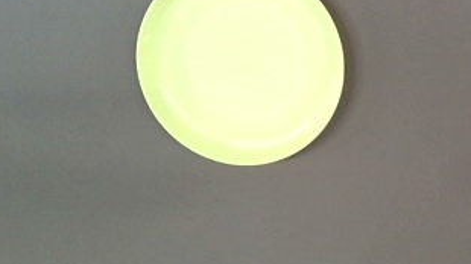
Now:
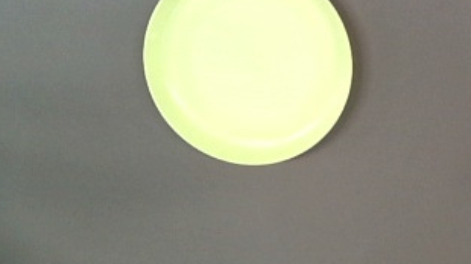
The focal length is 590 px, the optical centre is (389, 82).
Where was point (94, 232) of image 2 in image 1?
[90, 235]
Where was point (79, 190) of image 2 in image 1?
[75, 193]
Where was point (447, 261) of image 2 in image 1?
[442, 259]
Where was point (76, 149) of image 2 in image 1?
[71, 152]
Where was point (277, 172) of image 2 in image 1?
[271, 172]
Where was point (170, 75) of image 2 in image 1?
[164, 77]
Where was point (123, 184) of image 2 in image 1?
[118, 186]
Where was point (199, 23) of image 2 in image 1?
[192, 25]
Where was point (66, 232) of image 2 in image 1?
[62, 235]
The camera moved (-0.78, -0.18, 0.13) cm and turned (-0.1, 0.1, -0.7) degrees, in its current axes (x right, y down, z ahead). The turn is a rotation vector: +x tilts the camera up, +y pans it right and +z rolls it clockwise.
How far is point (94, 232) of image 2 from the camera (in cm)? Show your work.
Same point in image 1: (90, 235)
Lens distortion: small
Without the rotation = (90, 235) rotated by (0.1, -0.1, 0.7) degrees = (87, 230)
Shift in x = 87 - 94 = -7 px, too small to triangulate
Depth ≈ 57.6 cm
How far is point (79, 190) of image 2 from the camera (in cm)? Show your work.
Same point in image 1: (75, 193)
Lens distortion: small
Without the rotation = (75, 193) rotated by (0.1, -0.1, 0.7) degrees = (72, 188)
Shift in x = 72 - 79 = -7 px, too small to triangulate
Depth ≈ 56.7 cm
